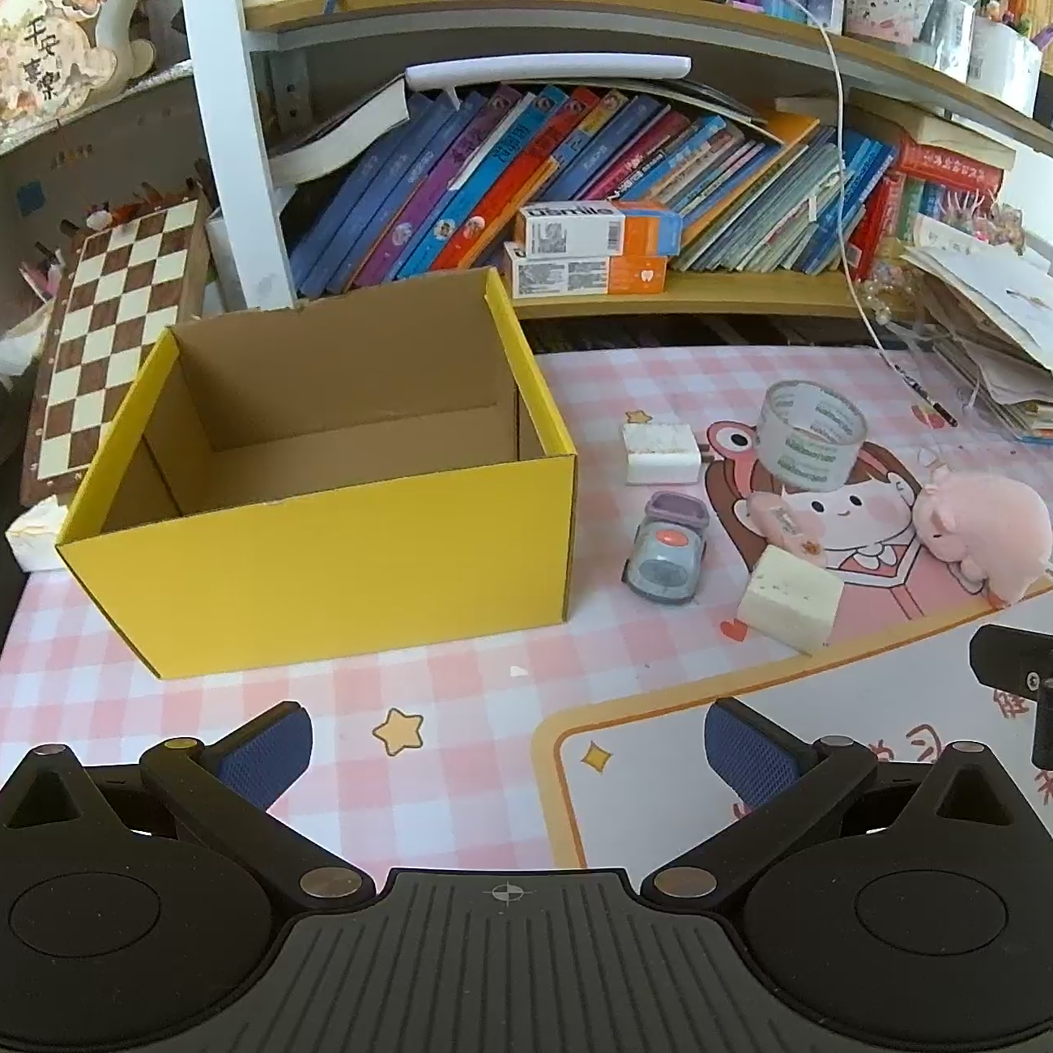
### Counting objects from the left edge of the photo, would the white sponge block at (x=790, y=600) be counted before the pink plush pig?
yes

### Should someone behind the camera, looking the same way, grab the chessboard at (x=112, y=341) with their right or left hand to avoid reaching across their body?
left

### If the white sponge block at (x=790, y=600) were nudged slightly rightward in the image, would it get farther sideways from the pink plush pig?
no

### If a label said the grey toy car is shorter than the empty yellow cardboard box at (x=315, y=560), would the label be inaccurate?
no

